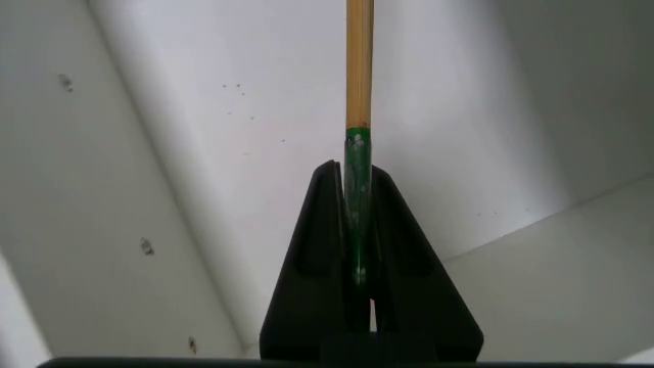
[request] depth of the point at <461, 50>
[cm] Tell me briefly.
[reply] Looks like 24.7cm.
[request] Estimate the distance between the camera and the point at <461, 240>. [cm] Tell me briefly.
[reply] Estimated at 24.7cm.
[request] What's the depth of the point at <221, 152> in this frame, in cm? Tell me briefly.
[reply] The depth is 24.7cm.
